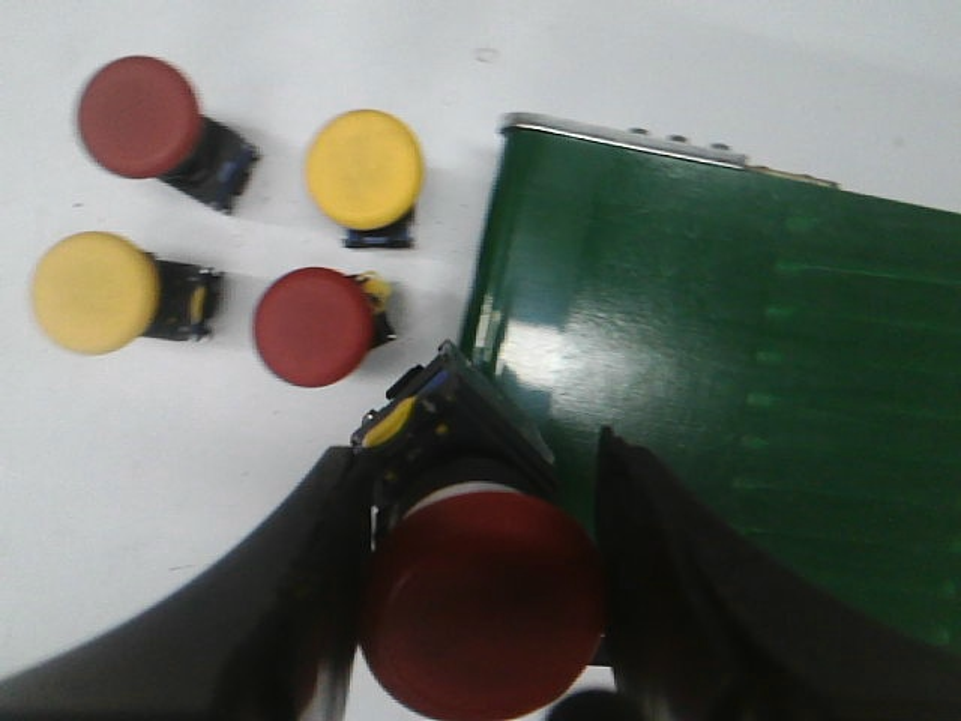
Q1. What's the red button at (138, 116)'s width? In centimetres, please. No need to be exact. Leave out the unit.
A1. 4

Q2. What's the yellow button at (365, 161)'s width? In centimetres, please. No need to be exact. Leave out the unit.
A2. 4

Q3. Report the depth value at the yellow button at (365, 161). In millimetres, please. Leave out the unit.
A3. 234

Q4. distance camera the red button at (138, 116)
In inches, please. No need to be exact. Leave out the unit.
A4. 9

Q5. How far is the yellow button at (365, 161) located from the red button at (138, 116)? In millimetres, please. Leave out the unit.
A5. 71

